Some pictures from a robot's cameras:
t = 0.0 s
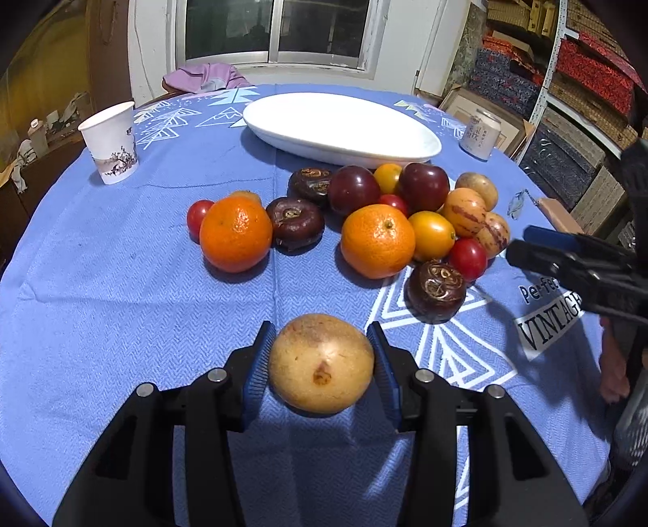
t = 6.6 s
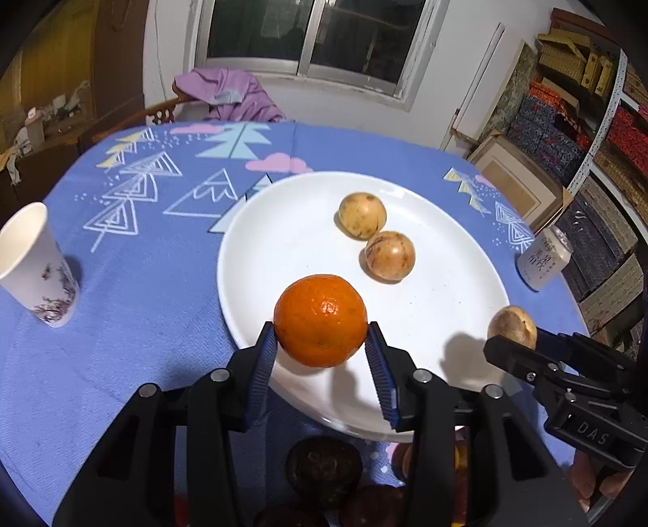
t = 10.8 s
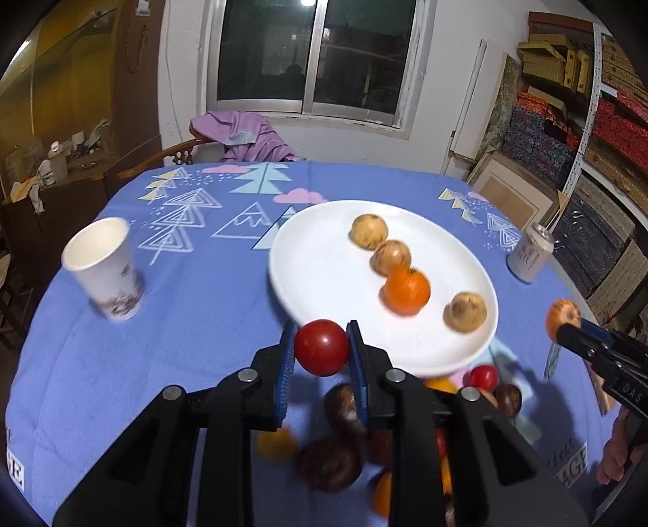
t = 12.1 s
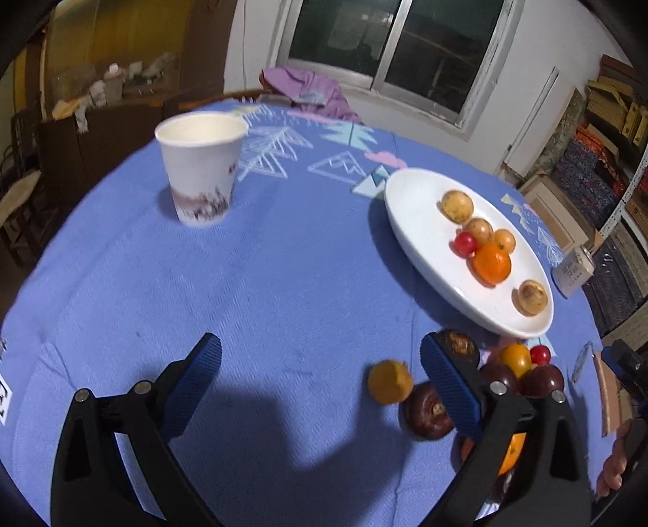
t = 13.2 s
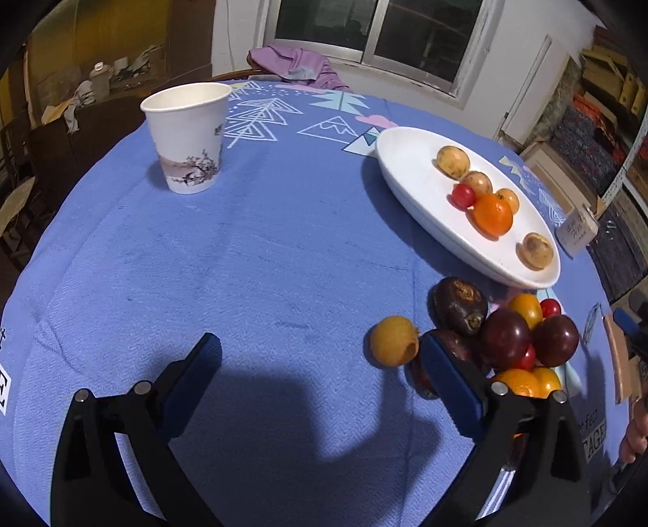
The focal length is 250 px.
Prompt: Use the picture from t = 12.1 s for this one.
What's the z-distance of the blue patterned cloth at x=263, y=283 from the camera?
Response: 6.9 inches

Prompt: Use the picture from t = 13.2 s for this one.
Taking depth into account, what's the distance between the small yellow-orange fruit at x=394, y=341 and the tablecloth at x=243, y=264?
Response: 4.0 inches

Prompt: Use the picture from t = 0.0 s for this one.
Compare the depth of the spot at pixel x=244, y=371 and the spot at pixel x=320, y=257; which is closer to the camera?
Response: the spot at pixel x=244, y=371

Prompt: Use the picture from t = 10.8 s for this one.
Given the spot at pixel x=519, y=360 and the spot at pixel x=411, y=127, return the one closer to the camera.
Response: the spot at pixel x=519, y=360

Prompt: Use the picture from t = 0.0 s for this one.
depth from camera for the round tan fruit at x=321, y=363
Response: 3.5 inches

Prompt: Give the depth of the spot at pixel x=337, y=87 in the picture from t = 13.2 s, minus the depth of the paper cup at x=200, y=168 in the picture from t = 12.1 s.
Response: 23.7 inches

